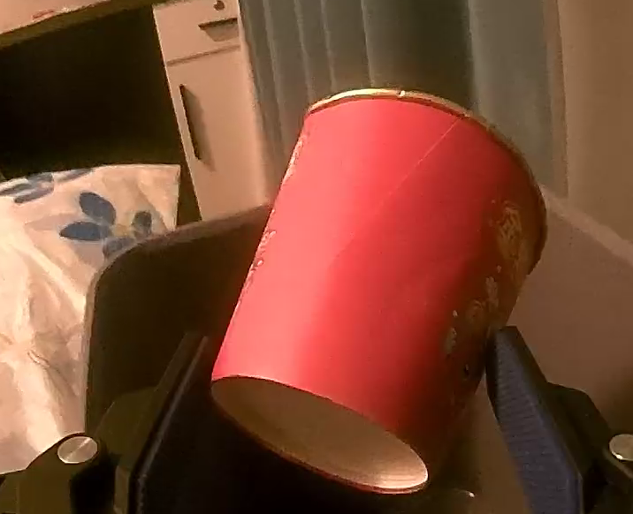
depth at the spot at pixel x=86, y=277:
0.31 m.
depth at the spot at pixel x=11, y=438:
0.20 m.
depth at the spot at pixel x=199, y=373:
0.11 m.
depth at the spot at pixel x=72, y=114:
1.47 m.
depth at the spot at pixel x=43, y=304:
0.28 m.
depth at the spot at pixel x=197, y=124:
1.34 m.
